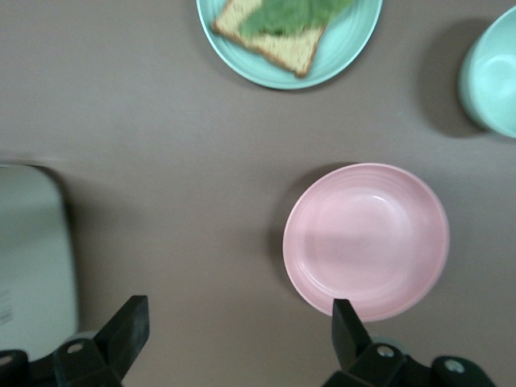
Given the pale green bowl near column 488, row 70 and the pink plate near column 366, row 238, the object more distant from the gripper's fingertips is the pale green bowl.
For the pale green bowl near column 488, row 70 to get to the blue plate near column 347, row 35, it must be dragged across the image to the left.
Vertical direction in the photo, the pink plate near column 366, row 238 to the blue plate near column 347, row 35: up.
